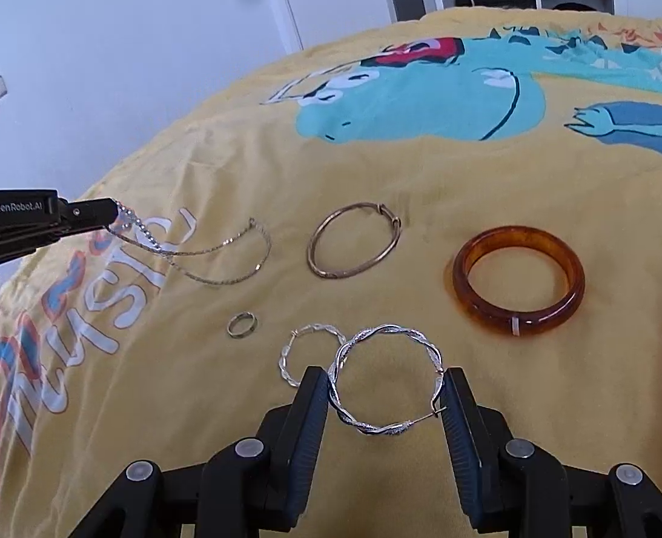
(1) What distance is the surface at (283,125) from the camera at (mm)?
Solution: 463
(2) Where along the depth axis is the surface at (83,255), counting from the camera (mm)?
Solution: 408
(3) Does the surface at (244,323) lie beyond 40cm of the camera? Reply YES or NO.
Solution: NO
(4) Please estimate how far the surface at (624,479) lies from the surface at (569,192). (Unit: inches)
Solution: 8.6
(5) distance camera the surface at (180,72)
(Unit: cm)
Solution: 155.9
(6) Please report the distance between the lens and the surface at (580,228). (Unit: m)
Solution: 0.192
